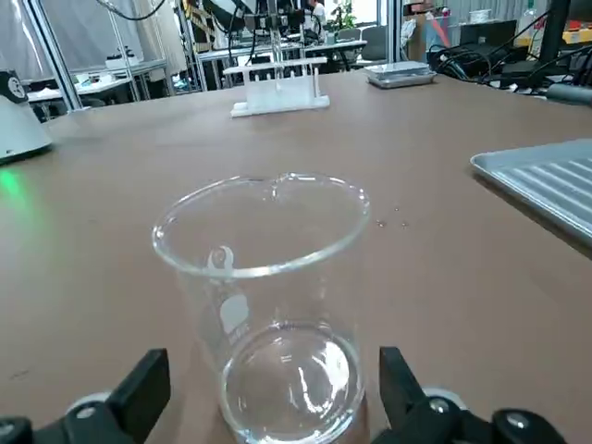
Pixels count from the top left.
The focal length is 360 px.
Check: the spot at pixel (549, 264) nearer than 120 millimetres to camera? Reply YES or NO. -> NO.
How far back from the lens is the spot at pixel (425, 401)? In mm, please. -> 98 millimetres.
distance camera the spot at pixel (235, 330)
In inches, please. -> 7.7 inches.
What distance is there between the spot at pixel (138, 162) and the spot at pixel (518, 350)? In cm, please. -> 56.4 centimetres.
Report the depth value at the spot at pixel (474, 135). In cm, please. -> 49.9 centimetres.
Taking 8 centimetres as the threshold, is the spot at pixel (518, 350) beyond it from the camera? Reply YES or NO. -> YES.
